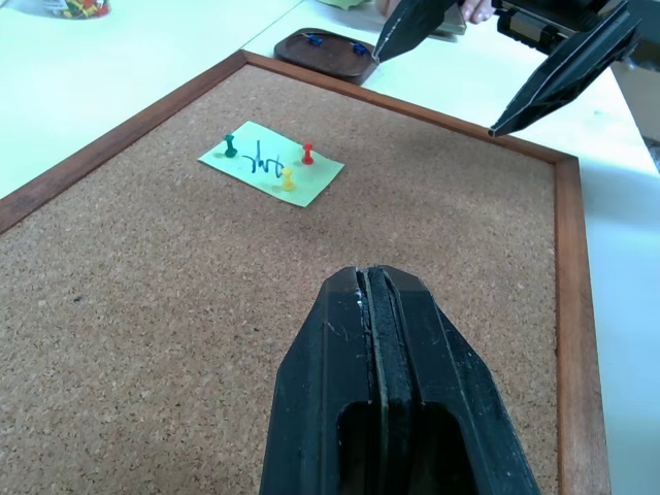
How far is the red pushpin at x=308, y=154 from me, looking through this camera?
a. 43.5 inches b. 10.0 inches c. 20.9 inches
b
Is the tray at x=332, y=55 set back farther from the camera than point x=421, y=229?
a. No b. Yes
b
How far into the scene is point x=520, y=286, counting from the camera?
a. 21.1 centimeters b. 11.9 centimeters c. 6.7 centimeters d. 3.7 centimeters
a
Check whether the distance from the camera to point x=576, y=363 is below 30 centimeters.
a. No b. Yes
b
